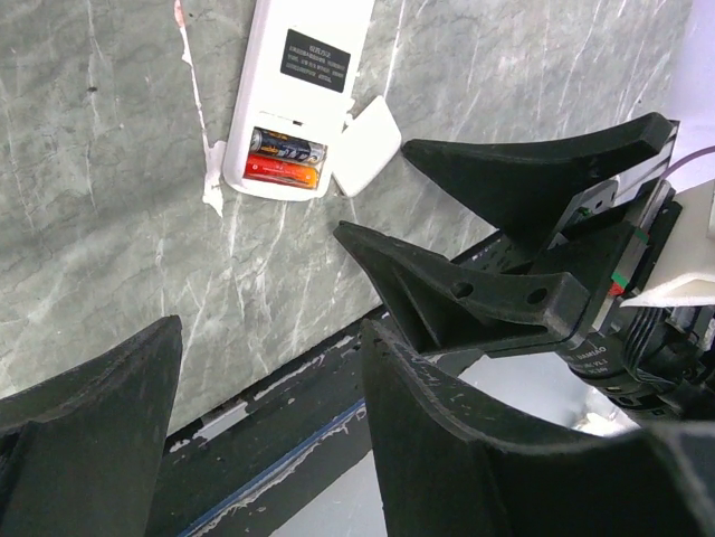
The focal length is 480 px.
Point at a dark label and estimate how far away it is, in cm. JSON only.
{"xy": [315, 62], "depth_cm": 20.3}
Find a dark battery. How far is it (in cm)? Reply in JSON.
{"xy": [272, 144], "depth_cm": 20.8}
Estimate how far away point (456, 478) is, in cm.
6.5
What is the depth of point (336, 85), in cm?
21.4
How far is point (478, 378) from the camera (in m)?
0.46
